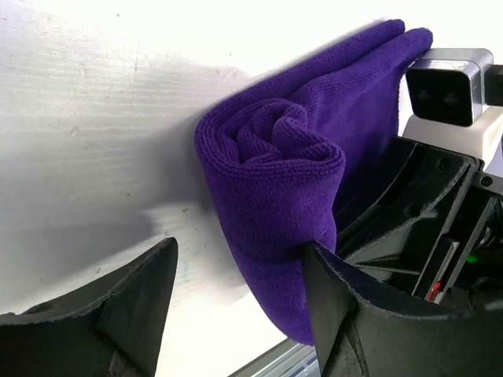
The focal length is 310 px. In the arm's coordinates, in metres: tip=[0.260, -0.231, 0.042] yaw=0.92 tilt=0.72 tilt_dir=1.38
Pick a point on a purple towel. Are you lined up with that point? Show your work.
Purple towel: at (288, 148)
Going straight down, the gripper lands at: (239, 241)
Error right in the image ≈ 0.023 m
Error up in the image ≈ 0.044 m
Image right, in the arm's axes = (cos(yaw), sin(yaw)) = (cos(0.92), sin(0.92)) = (0.606, 0.796)
Image up, in the arm's axes = (-sin(yaw), cos(yaw)) = (-0.796, 0.606)
Move = error right · image right + error up · image up = 0.023 · (0.606, 0.796) + 0.044 · (-0.796, 0.606) = (-0.021, 0.045) m
New position = tip + move = (0.260, -0.231) + (-0.021, 0.045) = (0.239, -0.186) m
Length of the move = √((-0.021)² + 0.045²) = 0.050 m
Lined up (within 0.02 m)? 0.050 ≥ 0.02, so no
